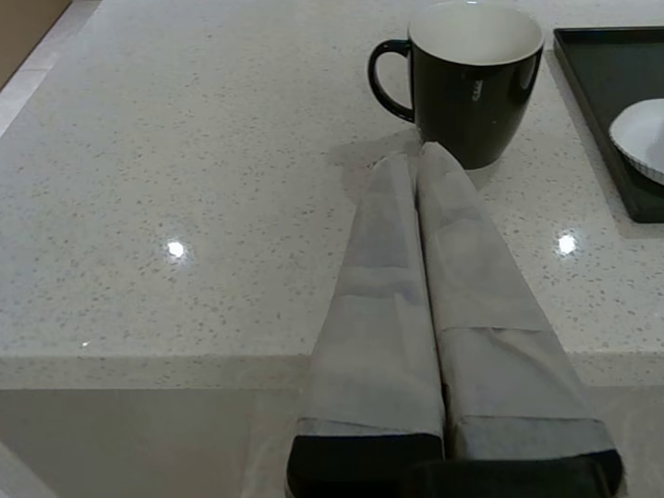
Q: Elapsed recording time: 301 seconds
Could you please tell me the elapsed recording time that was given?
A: The elapsed recording time is 301 seconds.
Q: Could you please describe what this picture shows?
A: A gripper with two wrapped fingers points toward a dark mug with a pale interior on a speckled light countertop, with a dark tray holding a white fluted dish at the right edge.
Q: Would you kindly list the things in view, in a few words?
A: Mug, tray, white dish, countertop, gripper fingers
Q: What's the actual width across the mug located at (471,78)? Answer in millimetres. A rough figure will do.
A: 97 millimeters
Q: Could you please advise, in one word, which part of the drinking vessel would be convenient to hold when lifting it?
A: Handle
